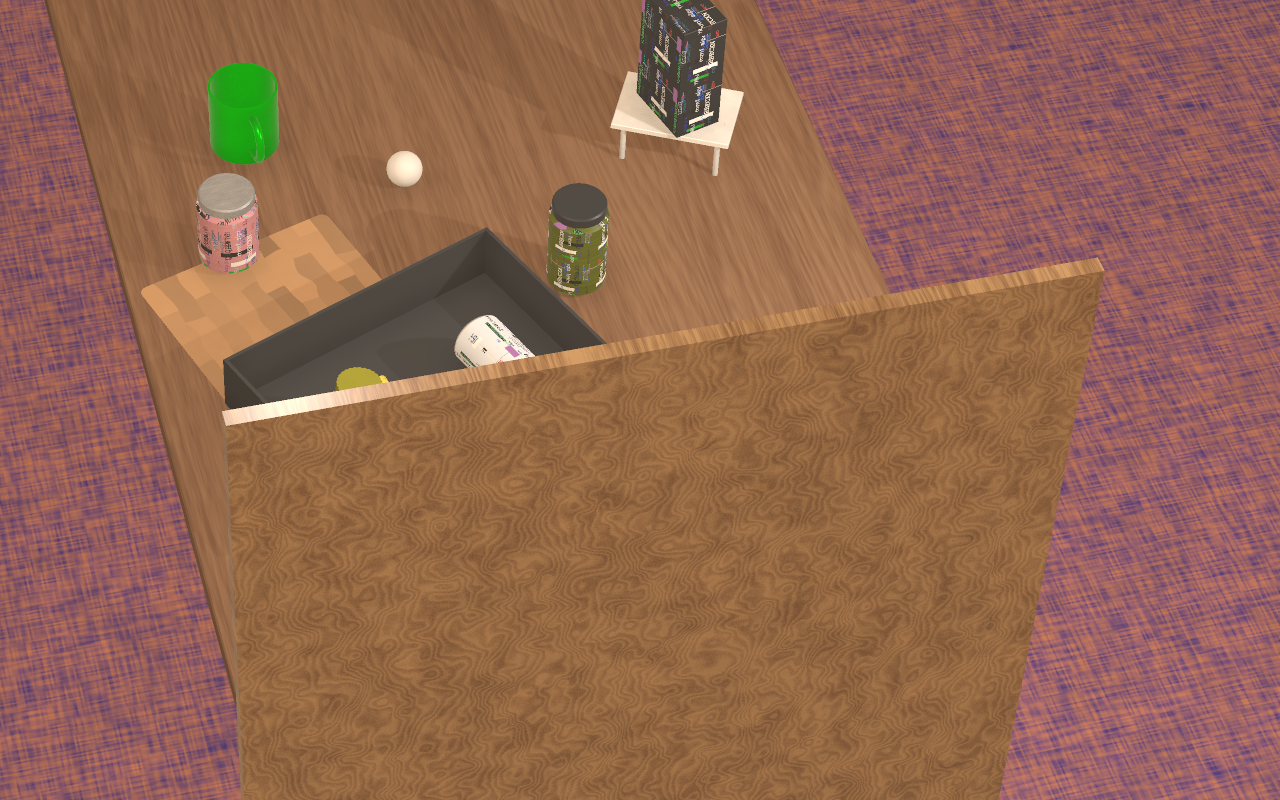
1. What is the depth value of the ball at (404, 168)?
That's 15 ft.
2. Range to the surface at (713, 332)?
Somewhere near 12 ft.
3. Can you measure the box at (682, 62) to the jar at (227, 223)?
Around 2 ft.
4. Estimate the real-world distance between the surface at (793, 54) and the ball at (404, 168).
It's about 6 ft.
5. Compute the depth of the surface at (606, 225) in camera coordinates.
15 ft or so.
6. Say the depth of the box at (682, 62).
About 15 ft from the camera.
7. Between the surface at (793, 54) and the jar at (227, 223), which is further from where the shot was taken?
It's the surface at (793, 54).
